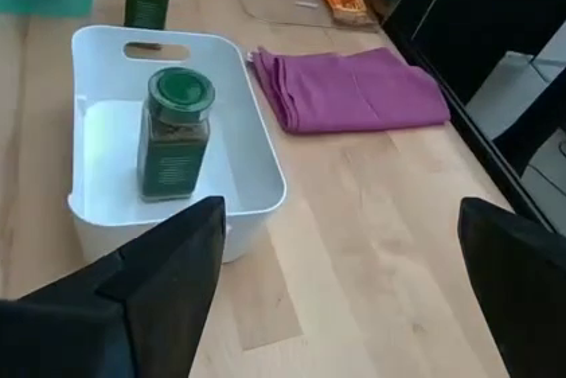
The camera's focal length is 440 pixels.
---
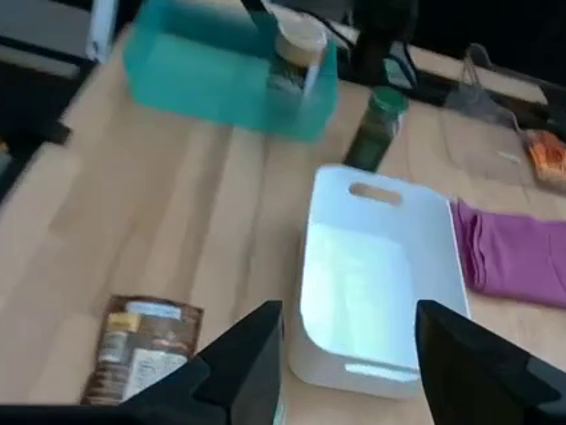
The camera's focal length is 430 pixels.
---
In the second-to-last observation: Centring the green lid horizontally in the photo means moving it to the right.
